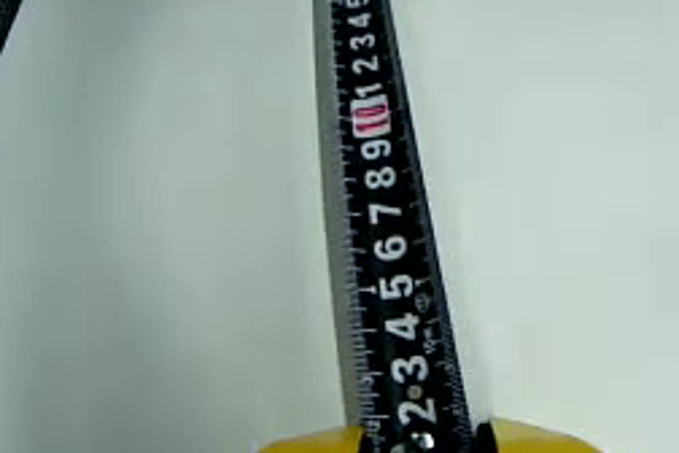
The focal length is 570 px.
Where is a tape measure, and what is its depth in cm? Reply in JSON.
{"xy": [416, 416], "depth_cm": 11.9}
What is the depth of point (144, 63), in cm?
19.4
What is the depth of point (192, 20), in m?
0.20
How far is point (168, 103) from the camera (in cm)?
18.3
